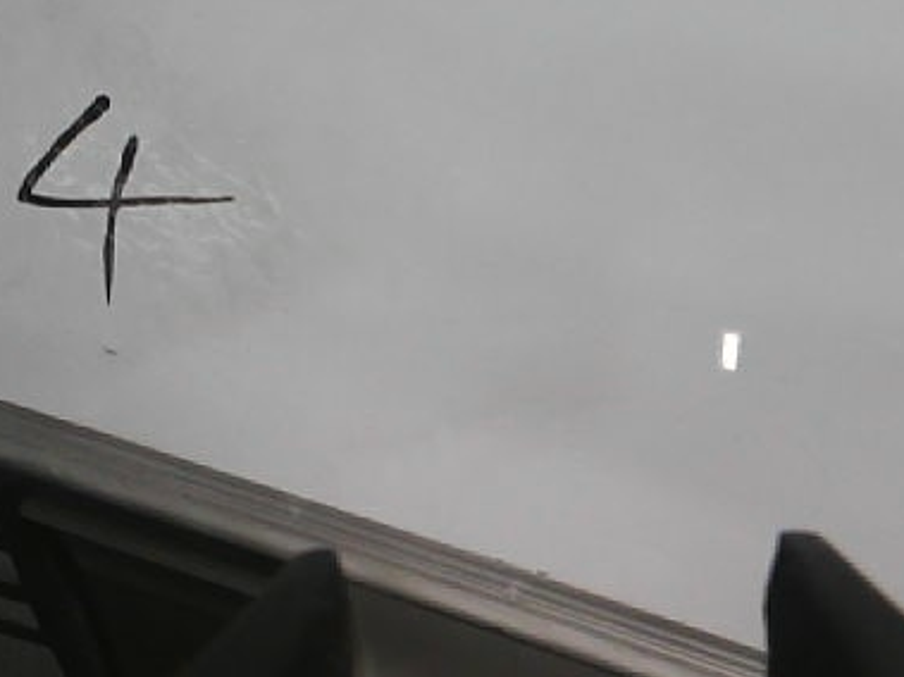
how far do the fingers have to go forward to get to the rail seen at (506, 597)
Answer:
194 millimeters
so is the rail seen at (506, 597) left of the tool tip or what
(Y/N)
Answer:
Y
